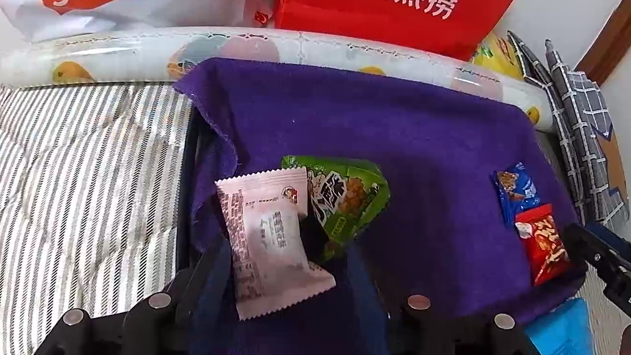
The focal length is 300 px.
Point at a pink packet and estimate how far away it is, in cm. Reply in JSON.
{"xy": [271, 243], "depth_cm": 15.1}
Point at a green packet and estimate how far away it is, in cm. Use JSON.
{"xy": [343, 198], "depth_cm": 13.9}
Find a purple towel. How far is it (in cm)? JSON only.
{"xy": [381, 137], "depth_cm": 23.5}
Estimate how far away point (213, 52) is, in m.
0.202
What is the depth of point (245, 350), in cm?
13.3
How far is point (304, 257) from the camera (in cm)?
14.6
